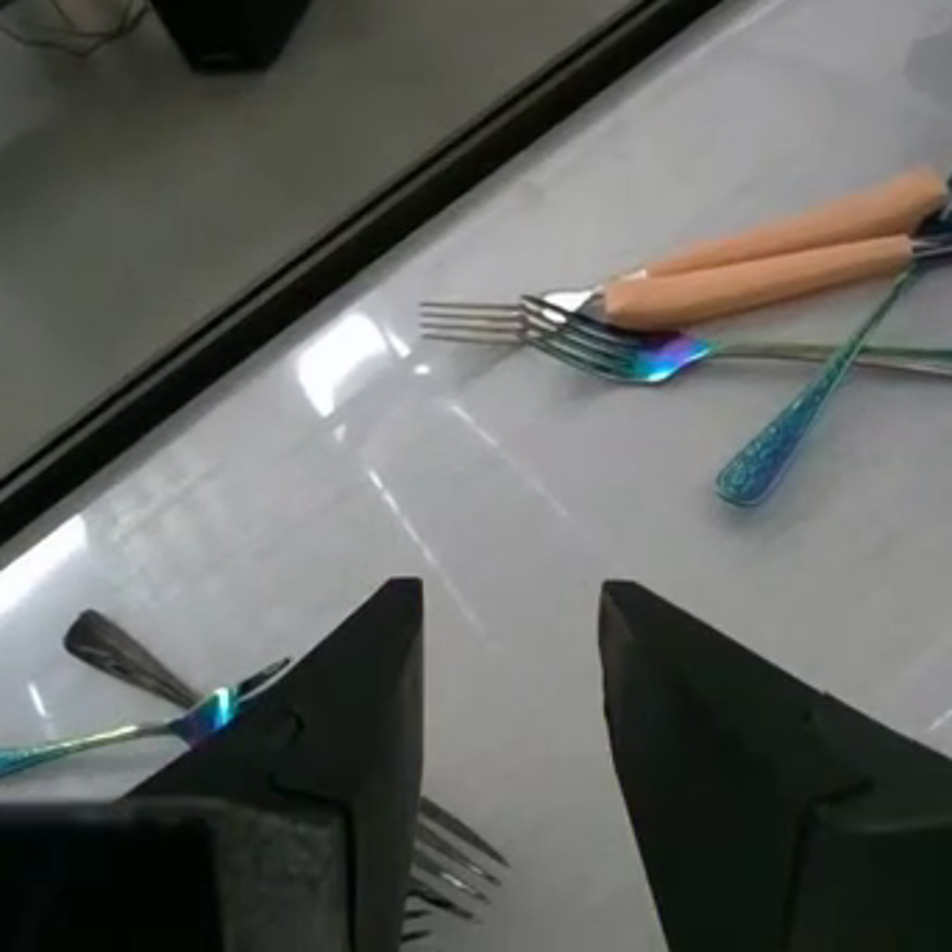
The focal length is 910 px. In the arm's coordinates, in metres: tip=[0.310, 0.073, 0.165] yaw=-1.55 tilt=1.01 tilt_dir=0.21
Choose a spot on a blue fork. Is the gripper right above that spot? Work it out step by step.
Blue fork: pixel (65, 752)
Spot straight below the gripper: (654, 892)
Gap right in the image ≈ -0.206 m
Gap up in the image ≈ 0.059 m
Image right, in the arm's axes = (cos(yaw), sin(yaw)) = (cos(-1.55), sin(-1.55)) = (0.021, -1.000)
Image up, in the arm's axes = (-sin(yaw), cos(yaw)) = (1.000, 0.021)
Move = gap right · image right + gap up · image up = -0.206 · (0.021, -1.000) + 0.059 · (1.000, 0.021) = (0.055, 0.207) m
Goal = tip + move = (0.310, 0.073) + (0.055, 0.207) = (0.365, 0.280) m
Length of the move = √(0.055² + 0.207²) = 0.214 m
Lined up (within 0.02 m)? 0.214 ≥ 0.02, so no
